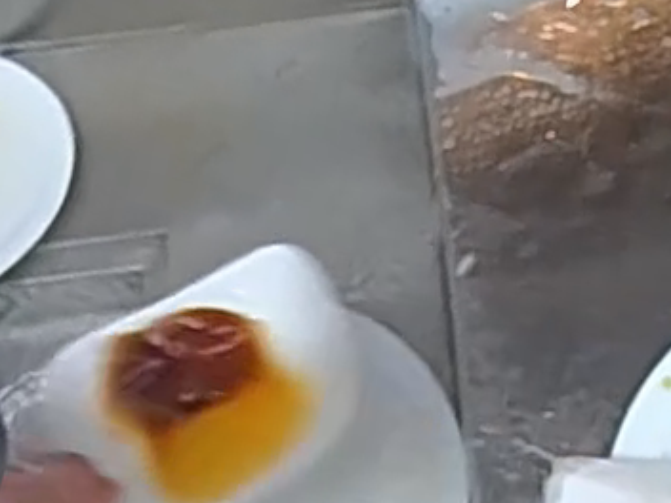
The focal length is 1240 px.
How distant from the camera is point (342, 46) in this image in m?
0.86

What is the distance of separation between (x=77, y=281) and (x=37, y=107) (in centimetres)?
12.6

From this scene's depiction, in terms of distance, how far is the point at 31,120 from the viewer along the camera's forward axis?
2.896 ft

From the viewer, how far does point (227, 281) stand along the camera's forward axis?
0.63 metres

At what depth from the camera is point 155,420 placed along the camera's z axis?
64.1 cm

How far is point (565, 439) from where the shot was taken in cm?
57.0

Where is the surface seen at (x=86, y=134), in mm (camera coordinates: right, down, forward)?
(-169, -81, 869)

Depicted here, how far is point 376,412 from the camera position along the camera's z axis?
74.5cm

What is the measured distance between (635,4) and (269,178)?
301mm

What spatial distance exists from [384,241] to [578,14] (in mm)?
240

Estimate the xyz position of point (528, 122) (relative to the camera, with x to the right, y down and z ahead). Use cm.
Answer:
(10.0, -6.6, 63.2)

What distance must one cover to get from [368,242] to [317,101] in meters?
0.10

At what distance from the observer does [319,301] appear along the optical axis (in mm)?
623

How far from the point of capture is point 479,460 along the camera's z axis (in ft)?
1.87

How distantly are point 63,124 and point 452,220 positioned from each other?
1.190 ft

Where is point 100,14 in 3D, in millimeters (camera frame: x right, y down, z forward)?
(-178, -182, 957)

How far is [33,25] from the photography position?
945mm
